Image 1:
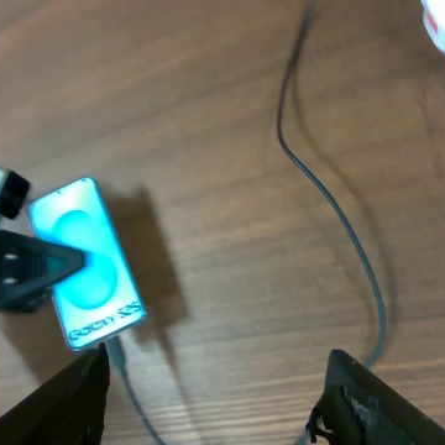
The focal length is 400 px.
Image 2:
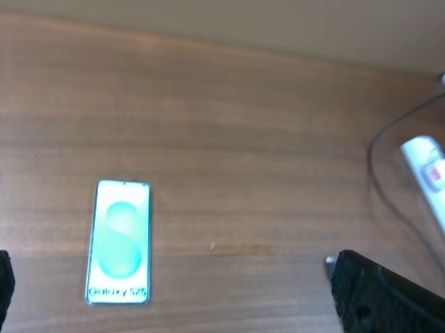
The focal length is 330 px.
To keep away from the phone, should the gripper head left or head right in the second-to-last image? right
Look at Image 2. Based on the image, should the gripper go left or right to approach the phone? left
